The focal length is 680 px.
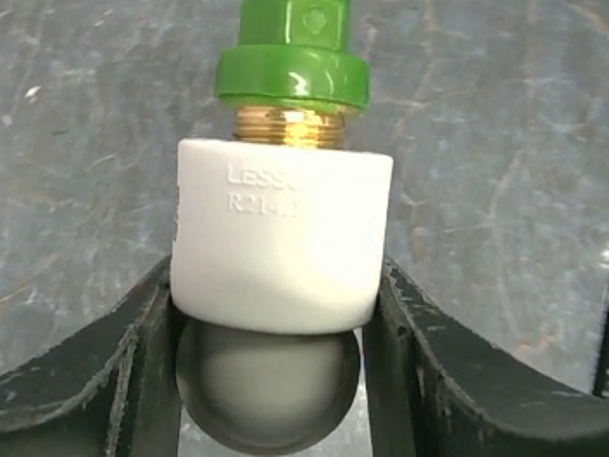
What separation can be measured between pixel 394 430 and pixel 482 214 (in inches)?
12.26

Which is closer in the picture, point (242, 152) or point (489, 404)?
point (489, 404)

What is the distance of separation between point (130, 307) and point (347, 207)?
3.9cm

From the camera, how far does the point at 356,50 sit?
0.431 m

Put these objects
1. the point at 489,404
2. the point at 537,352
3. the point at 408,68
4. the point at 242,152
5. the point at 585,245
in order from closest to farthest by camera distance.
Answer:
the point at 489,404
the point at 242,152
the point at 537,352
the point at 585,245
the point at 408,68

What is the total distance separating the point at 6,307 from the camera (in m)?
0.340

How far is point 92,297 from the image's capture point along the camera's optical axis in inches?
13.66

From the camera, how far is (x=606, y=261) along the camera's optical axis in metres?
0.386

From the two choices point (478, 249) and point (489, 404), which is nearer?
point (489, 404)

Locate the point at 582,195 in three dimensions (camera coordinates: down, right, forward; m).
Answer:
(-0.020, 0.164, 0.402)

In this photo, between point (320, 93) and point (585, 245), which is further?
point (585, 245)

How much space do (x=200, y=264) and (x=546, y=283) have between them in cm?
30.5

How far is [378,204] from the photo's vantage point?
116mm

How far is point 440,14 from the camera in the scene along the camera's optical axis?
0.451 metres

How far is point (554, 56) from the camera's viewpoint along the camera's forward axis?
0.445 metres

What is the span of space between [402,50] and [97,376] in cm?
38.6

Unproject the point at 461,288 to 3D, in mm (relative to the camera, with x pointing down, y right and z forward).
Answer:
(32, 84, 369)

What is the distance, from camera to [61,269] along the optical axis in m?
0.352

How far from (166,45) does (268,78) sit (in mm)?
333

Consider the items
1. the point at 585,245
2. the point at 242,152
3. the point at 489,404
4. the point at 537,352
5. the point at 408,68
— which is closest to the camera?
the point at 489,404

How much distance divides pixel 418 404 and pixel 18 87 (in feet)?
1.246

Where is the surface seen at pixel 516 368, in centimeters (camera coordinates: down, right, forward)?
(1.9, 2.8, 9.2)

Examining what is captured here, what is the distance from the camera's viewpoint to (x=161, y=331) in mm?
101
